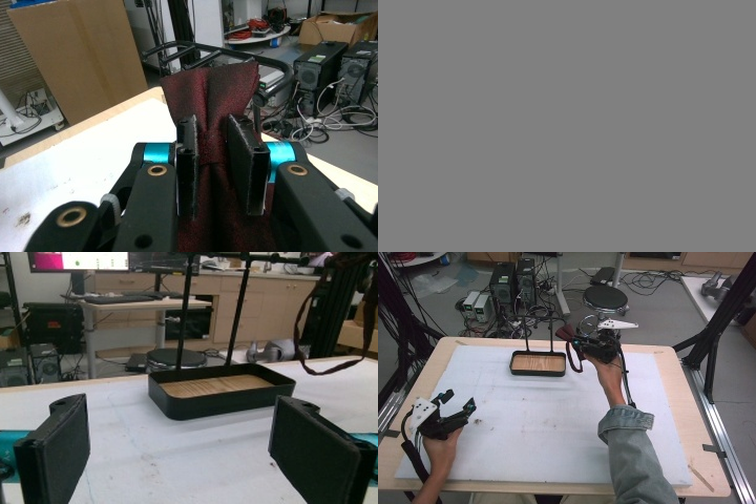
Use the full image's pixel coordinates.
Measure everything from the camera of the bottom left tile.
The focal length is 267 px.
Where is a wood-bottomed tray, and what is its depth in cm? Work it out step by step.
Location: (219, 401)
Opposite edges: (151, 397), (295, 384)
Size in the image = √((295 − 151)² + (397 − 384)²) = 145 px
Real size ≈ 20.2 cm
Depth = focal length × real size / size in the image = 267 × 20.2 / 145 = 37.2 cm
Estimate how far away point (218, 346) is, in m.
3.151
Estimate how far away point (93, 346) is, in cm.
185.6
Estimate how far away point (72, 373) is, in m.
2.202
